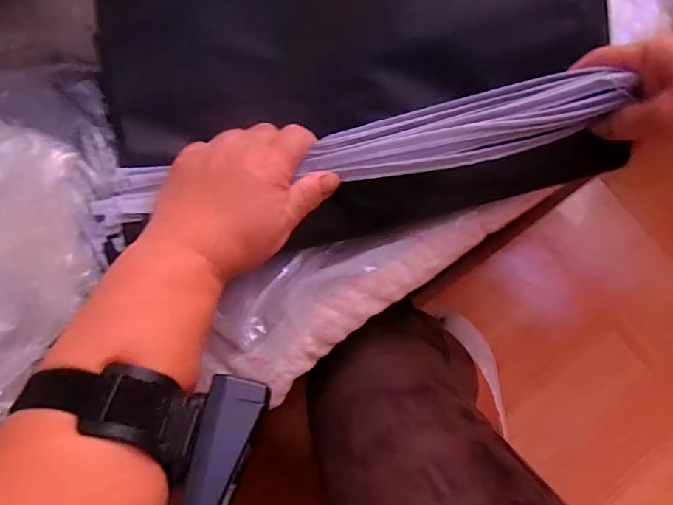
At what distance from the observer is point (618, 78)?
307 mm

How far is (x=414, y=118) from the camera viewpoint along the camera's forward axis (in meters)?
0.337

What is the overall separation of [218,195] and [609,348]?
0.762 m

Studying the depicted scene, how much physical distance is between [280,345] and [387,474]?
0.133 m

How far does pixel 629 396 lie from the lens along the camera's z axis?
772 mm

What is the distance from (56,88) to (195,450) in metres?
0.309

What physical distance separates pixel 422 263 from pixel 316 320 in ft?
0.315

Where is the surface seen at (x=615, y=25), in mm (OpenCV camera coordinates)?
(219, -178, 356)

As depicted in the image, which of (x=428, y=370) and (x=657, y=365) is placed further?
(x=657, y=365)

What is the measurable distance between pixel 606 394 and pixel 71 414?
830 mm

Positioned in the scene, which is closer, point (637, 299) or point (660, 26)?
point (660, 26)

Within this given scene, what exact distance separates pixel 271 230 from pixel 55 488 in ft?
0.562

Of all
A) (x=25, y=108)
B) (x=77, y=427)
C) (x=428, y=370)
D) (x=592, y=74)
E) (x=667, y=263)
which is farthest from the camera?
(x=667, y=263)

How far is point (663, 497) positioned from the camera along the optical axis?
0.721m

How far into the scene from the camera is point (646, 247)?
76.1 centimetres

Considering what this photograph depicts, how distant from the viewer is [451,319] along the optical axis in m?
0.762

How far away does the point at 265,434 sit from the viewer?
98.9 cm

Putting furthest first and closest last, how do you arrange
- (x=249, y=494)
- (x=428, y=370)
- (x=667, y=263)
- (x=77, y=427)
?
(x=249, y=494) > (x=667, y=263) > (x=428, y=370) > (x=77, y=427)

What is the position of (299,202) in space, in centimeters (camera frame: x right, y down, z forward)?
(-2.4, -3.3, 31.8)

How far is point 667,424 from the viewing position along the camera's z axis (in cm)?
74.0

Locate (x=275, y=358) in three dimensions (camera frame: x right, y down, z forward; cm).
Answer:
(-4.6, 8.0, 35.9)

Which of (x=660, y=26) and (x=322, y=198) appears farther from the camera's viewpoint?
(x=660, y=26)

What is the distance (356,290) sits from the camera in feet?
1.196
